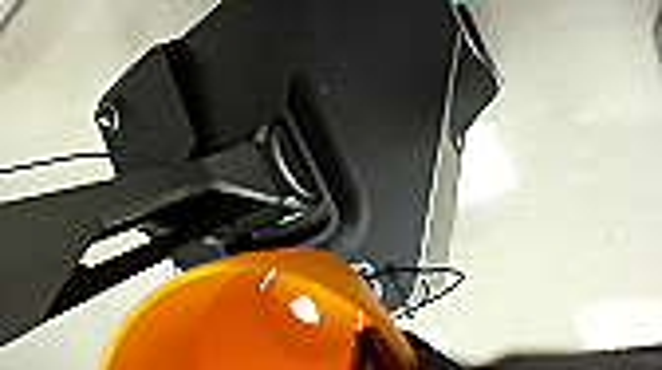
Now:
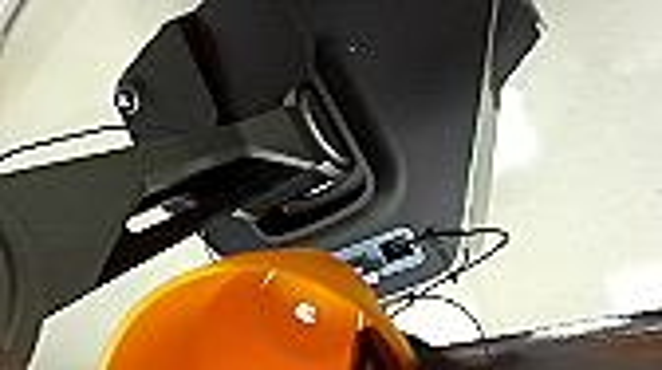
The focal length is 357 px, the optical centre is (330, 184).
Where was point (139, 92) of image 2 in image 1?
[120, 112]
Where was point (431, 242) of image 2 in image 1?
[390, 277]
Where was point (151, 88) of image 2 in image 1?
[132, 110]
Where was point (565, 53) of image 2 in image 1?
[527, 103]
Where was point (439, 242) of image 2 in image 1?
[397, 277]
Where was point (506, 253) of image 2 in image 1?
[467, 289]
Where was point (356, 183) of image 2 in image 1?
[322, 215]
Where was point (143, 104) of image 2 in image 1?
[123, 124]
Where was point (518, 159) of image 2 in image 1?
[483, 198]
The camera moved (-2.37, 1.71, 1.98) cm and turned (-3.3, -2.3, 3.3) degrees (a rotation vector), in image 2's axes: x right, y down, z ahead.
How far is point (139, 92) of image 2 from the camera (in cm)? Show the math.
Match in image 1: (120, 112)
Lens distortion: small
Without the rotation = (120, 112) rotated by (3.3, 2.3, -3.3) degrees = (132, 104)
Disparity in y = 104 - 92 = 12 px
Pixels from centre = 104 - 184 = -80 px
Depth = (focal length × move down - pixels from centre × move ahead) / disparity = (357 × 1.71 - (-80) × 1.98) / 12 = (610.47 - (-158.4)) / 12 = 768.87 / 12 = 64.1 cm
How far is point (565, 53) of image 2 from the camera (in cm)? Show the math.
Match in image 1: (527, 103)
Lens distortion: small
Without the rotation = (527, 103) rotated by (3.3, 2.3, -3.3) degrees = (544, 67)
Disparity in x = 544 - 565 = -21 px
Pixels from centre = 544 - 330 = 214 px
Depth = (focal length × move right - pixels from centre × move ahead) / disparity = (357 × (-2.37) - 214 × 1.98) / (-21) = (-846.09 - 423.72) / (-21) = -1269.81 / (-21) = 60.5 cm
